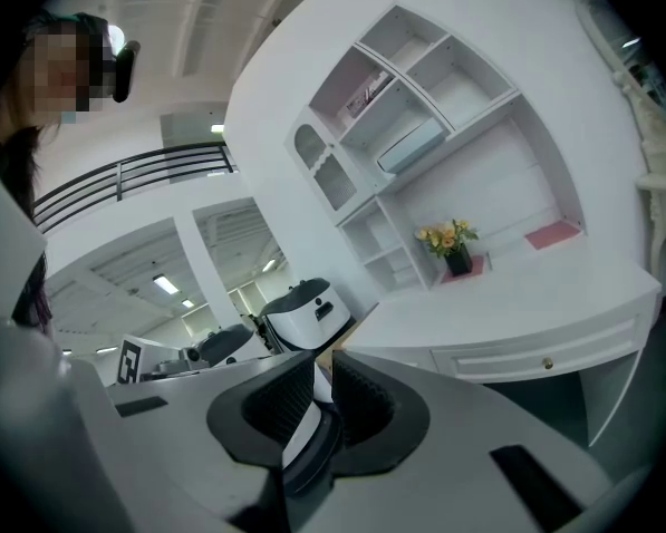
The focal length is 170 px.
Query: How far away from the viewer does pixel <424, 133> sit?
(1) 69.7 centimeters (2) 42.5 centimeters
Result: 2
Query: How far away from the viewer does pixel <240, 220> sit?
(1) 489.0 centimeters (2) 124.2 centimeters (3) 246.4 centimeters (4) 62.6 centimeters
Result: 3
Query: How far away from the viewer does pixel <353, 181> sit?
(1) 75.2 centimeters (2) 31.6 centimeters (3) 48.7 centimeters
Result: 1
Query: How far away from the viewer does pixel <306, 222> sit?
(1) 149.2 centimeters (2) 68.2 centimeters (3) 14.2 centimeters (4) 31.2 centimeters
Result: 1
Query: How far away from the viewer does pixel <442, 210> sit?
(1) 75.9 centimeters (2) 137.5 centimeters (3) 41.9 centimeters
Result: 1
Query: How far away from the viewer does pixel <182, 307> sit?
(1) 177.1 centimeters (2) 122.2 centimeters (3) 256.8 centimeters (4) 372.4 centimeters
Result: 4
